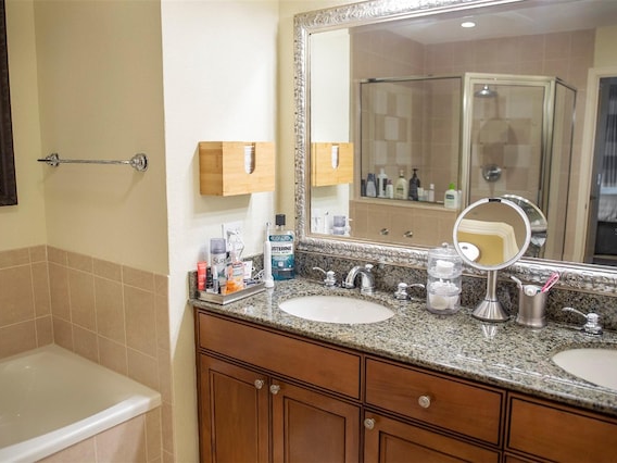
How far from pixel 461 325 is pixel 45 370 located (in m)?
1.73

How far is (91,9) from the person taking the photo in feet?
6.62

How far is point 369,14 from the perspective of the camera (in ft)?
6.50

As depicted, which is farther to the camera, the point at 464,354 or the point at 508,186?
the point at 508,186

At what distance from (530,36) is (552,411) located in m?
1.12

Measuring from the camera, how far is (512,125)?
175 centimetres

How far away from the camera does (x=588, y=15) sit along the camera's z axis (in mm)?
1599

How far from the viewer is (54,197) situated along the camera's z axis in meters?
2.31

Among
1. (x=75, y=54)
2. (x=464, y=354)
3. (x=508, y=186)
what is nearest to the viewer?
(x=464, y=354)

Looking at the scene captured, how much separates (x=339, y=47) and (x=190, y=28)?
58 centimetres

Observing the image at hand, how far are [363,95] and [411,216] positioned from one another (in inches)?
20.3

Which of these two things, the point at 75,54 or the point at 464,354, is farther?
the point at 75,54

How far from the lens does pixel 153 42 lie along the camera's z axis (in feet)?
5.95

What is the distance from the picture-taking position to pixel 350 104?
213cm

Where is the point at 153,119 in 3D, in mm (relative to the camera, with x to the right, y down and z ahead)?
(-528, -384, 1847)

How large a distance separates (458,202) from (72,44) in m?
1.60

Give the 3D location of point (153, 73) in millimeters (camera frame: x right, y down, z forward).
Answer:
(-523, -534, 1829)

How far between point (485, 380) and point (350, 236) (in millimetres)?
924

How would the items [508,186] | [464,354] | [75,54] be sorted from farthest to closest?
1. [75,54]
2. [508,186]
3. [464,354]

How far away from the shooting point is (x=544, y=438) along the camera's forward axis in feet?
4.16

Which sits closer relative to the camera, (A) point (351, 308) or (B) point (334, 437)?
(B) point (334, 437)

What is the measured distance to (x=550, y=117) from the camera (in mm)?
1672

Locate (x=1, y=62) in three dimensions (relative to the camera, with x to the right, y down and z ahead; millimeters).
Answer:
(-1228, -676, 2163)
